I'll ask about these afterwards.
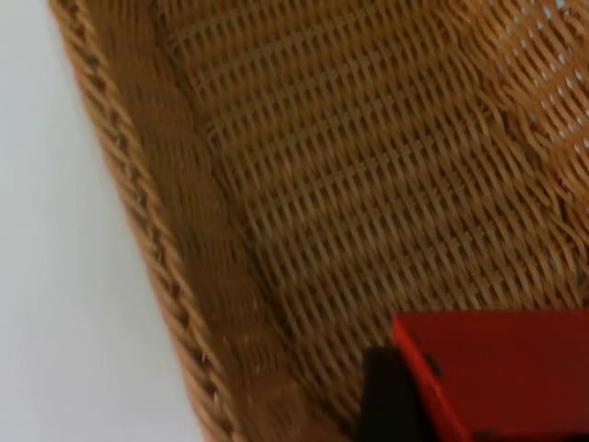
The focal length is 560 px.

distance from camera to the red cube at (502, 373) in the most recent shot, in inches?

3.7 inches

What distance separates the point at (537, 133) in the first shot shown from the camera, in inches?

9.9 inches

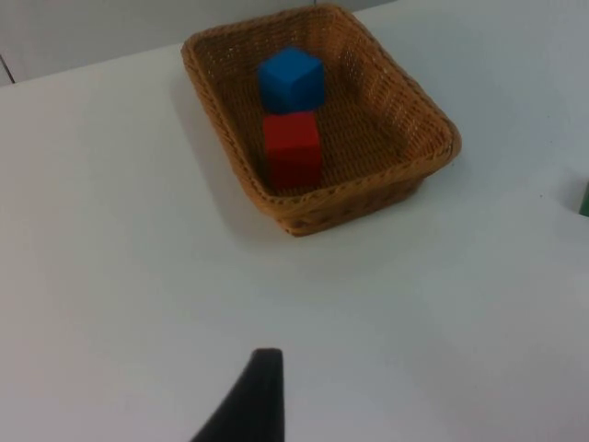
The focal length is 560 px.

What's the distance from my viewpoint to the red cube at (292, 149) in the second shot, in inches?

19.9 inches

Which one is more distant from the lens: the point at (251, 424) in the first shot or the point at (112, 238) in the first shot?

The point at (112, 238) in the first shot

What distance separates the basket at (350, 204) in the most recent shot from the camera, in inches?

19.4 inches

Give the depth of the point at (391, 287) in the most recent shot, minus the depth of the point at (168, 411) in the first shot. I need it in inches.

8.9 inches

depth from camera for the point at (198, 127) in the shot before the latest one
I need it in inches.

10.6 inches

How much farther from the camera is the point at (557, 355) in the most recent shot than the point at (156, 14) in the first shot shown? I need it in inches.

5.7 inches

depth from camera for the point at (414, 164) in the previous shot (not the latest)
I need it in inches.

10.2 inches

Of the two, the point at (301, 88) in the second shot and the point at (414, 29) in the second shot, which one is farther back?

The point at (414, 29) in the second shot

